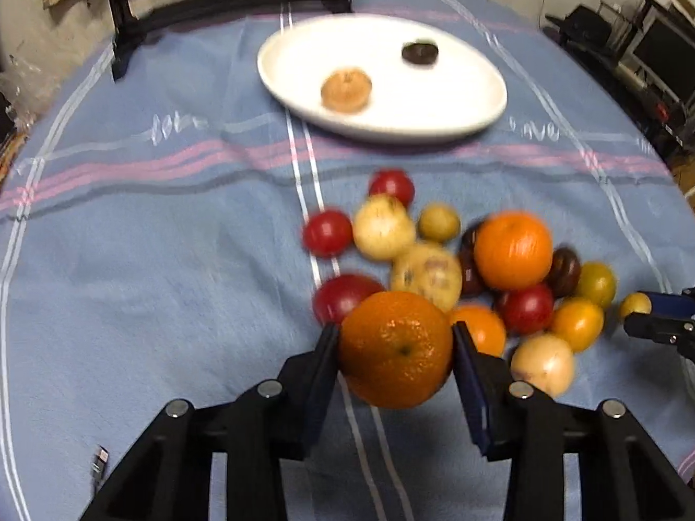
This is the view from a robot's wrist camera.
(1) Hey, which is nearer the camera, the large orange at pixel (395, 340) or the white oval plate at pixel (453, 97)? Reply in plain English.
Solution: The large orange is nearer the lens.
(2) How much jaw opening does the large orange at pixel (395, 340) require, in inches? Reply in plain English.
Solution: Around 1.5 inches, I'd say.
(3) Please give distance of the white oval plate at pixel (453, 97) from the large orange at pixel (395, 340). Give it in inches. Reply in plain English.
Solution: It comes to 11.3 inches.
